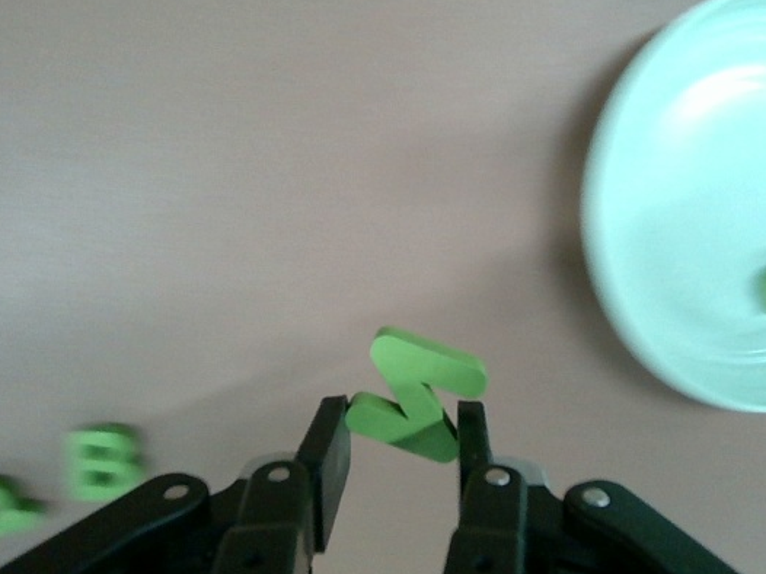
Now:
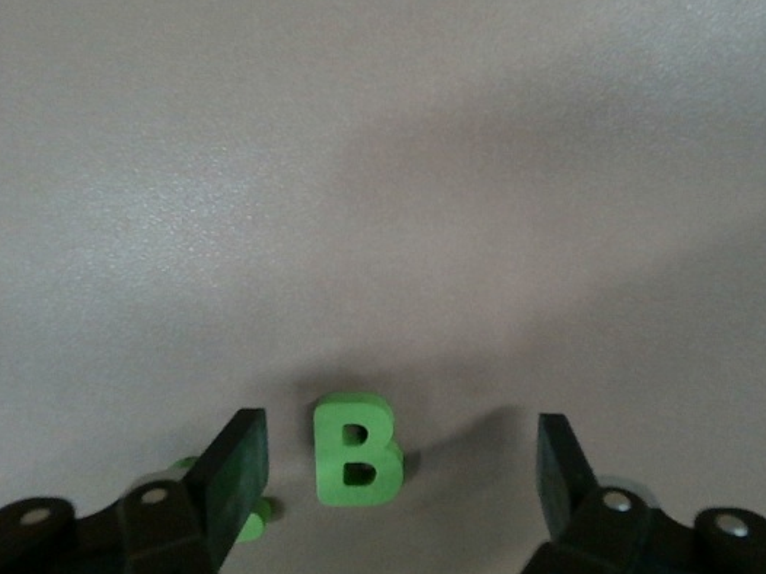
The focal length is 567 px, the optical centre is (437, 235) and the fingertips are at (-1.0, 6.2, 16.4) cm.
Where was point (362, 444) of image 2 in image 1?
[102, 458]
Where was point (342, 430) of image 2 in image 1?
[88, 449]
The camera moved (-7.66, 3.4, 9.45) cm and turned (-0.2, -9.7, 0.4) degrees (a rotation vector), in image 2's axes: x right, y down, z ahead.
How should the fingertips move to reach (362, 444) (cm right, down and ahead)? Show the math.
Same point in image 1: (102, 458)
Lens distortion: small
With the camera's turn undone = (102, 458) rotated by (0.2, 9.7, -0.4) degrees = (222, 440)
Parallax in x = 222 - 362 = -140 px
Pixels from centre = 222 - 437 = -215 px
Depth = (focal length × move right - pixels from centre × move ahead) / parallax = (567 × (-7.66) - (-215) × 9.45) / (-140) = (-4343.22 - (-2031.75)) / (-140) = -2311.47 / (-140) = 16.5 cm
Right of the camera = (x - centre x) × depth / focal length = (362 - 437) × 16.5 / 567 = -2.2 cm
Down from the camera = (y - centre y) × depth / focal length = (444 - 235) × 16.5 / 567 = 6.1 cm
Offset = (right, down, depth) - fingertips = (-2.2, 6.1, 16.5) - (-1.0, 6.2, 16.4) = (-1.2, -0.1, 0.1) cm
Would closing now pinch that exact spot? yes
